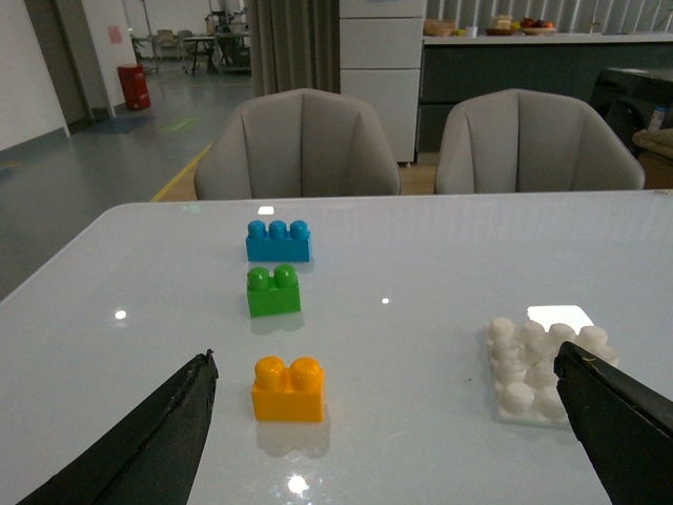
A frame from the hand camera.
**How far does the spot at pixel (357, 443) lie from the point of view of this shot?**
approx. 370mm

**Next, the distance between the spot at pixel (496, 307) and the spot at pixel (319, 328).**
approx. 229mm

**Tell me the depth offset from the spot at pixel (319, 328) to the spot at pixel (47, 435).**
approx. -119mm

